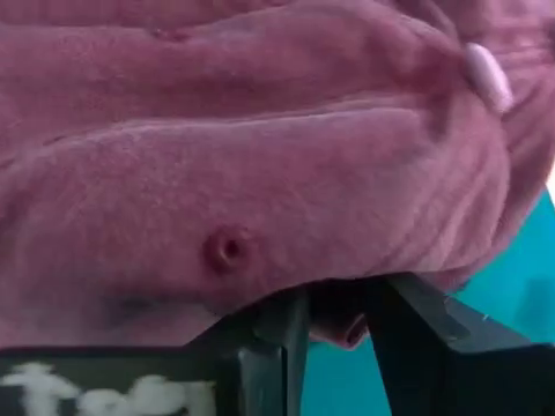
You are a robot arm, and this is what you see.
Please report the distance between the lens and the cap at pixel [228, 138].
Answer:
7.8 cm
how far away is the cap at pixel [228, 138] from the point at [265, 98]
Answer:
1.6 cm
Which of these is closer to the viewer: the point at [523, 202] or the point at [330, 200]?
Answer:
The point at [330, 200]
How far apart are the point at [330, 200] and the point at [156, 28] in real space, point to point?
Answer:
5.7 cm
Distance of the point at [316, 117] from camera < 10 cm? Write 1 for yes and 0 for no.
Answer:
1
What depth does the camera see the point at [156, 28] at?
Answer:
8.9 cm
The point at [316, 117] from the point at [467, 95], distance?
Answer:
3.9 cm
